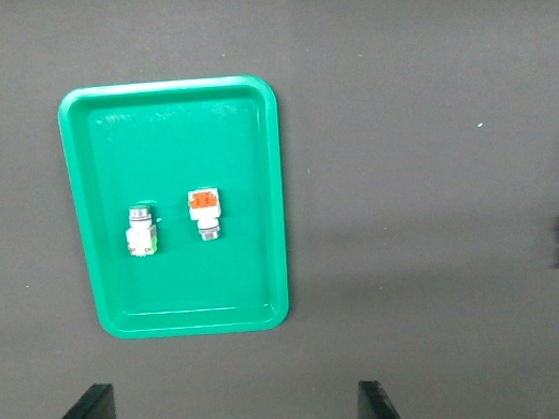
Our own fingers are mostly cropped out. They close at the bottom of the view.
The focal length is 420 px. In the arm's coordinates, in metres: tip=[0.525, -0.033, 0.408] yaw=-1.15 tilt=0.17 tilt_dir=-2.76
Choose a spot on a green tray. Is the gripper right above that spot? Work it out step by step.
Green tray: pixel (143, 143)
Spot straight below the gripper: (258, 220)
Offset right in the picture ≈ -0.144 m
Offset up in the picture ≈ 0.104 m
Picture right, in the arm's axes = (cos(yaw), sin(yaw)) = (cos(-1.15), sin(-1.15)) = (0.408, -0.913)
Picture up, in the arm's axes = (-sin(yaw), cos(yaw)) = (0.913, 0.408)
Move = offset right × picture right + offset up × picture up = -0.144 × (0.408, -0.913) + 0.104 × (0.913, 0.408) = (0.036, 0.174) m
New position = tip + move = (0.525, -0.033) + (0.036, 0.174) = (0.561, 0.141) m
Length of the move = √(0.036² + 0.174²) = 0.178 m
Lined up (within 0.02 m)? 0.178 ≥ 0.02, so no
